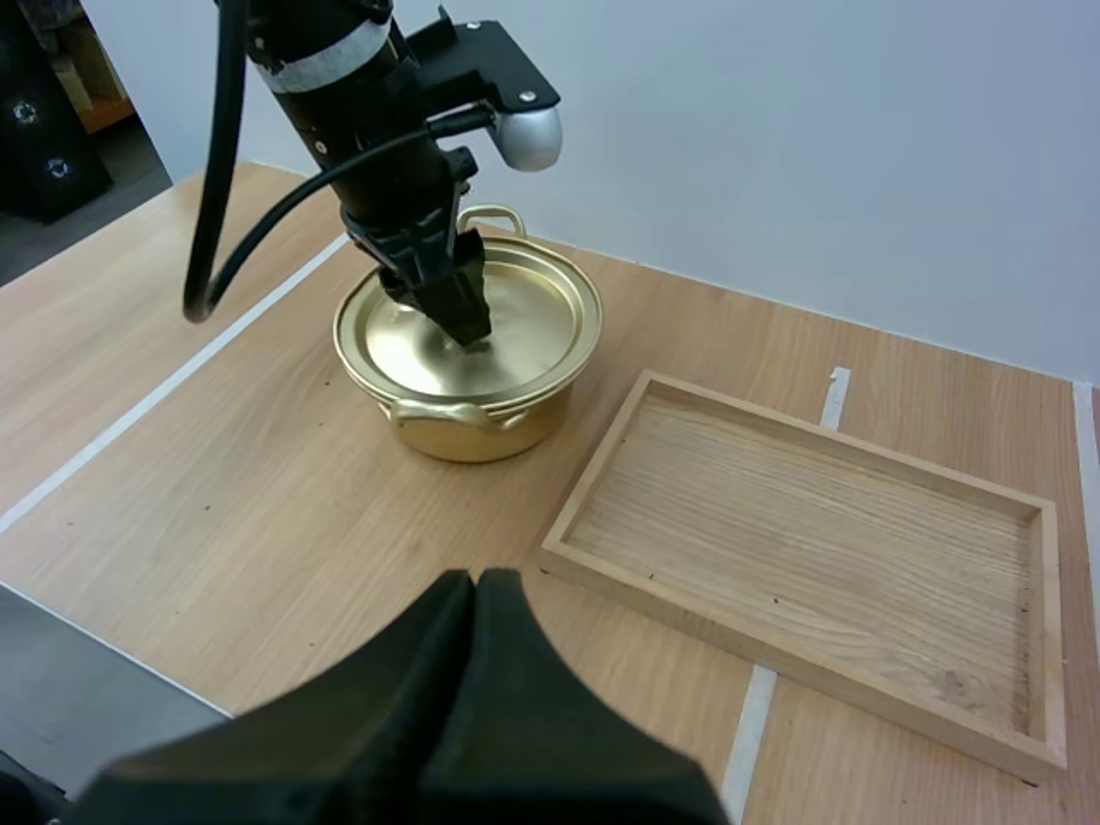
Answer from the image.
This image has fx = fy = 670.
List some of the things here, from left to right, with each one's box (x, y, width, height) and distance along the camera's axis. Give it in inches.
- gold pot: [333, 206, 269, 256]; 14.8 in
- wooden tray: [541, 373, 525, 409]; 14.4 in

